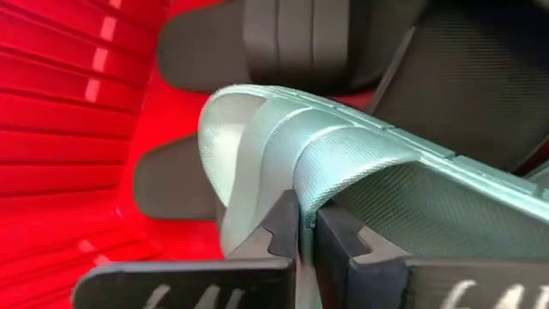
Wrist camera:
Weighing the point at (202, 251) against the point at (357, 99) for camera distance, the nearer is the point at (357, 99).
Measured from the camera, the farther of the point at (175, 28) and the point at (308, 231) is the point at (175, 28).
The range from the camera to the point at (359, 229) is 2.9 inches.
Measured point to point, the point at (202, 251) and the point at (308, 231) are 9.1 inches apart.
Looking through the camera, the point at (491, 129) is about 7.2 inches away.
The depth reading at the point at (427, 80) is 7.8 inches.
